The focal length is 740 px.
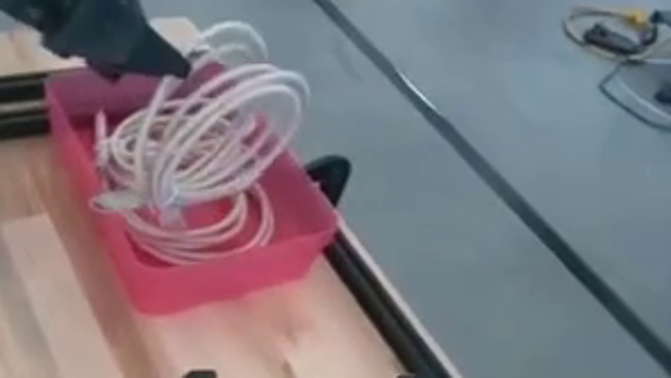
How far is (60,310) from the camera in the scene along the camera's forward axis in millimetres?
565

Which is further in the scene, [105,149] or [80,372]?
[105,149]

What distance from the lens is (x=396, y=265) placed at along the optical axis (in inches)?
81.80

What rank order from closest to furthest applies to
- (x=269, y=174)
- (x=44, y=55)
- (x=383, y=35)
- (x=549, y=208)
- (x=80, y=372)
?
1. (x=80, y=372)
2. (x=269, y=174)
3. (x=44, y=55)
4. (x=549, y=208)
5. (x=383, y=35)

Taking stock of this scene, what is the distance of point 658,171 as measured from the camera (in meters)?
2.854

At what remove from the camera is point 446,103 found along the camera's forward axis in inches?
110.53

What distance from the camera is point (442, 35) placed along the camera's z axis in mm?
3200

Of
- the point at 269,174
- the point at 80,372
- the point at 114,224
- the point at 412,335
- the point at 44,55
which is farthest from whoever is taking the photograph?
the point at 44,55

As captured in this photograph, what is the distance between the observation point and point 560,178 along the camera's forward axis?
263.7cm

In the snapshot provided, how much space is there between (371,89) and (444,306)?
0.989 m

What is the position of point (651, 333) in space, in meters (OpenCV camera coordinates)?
(0.880, 0.412, 2.172)

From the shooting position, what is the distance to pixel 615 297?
2.247m

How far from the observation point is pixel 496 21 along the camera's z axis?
3429mm

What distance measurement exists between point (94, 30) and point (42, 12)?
0.034 m

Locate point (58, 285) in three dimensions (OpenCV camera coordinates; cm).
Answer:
(-22.9, 7.9, 58.4)

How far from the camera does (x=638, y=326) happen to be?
7.154ft

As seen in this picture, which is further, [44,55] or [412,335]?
[44,55]

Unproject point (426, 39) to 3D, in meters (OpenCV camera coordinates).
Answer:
(0.350, -0.588, 3.130)

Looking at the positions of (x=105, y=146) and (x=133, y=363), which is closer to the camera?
(x=133, y=363)

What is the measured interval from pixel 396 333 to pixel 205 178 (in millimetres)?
212

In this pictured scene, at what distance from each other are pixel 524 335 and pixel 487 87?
4.020ft

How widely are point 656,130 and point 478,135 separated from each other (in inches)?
32.64

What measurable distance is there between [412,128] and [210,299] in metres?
2.054
